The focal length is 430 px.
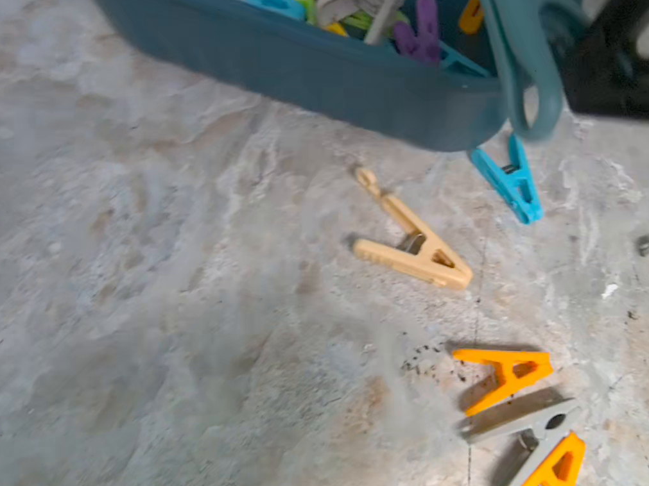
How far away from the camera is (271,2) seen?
25.2 centimetres

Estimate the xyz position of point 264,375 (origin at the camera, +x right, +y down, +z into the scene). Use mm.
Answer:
(-26, 57, 201)

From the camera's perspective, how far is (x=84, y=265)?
22.4 cm

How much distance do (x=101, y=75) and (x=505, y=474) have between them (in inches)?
10.77

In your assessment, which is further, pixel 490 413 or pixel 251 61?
pixel 251 61

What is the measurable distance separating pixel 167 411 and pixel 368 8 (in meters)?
0.213

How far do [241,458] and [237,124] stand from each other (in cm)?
15.5

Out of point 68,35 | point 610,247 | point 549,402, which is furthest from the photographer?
point 68,35

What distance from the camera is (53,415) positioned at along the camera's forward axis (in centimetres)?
20.2

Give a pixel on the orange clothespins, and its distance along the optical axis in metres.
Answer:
[509, 375], 0.183 metres

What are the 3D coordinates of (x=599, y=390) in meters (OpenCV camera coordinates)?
(0.135, 0.068, 0.185)

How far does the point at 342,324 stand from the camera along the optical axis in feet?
0.677

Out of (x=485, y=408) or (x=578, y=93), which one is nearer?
(x=578, y=93)

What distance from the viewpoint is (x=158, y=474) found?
190 millimetres

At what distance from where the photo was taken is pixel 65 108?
0.254 m

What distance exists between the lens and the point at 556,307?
0.661 ft

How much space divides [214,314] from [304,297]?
0.135 ft

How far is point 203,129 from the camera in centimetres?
24.7
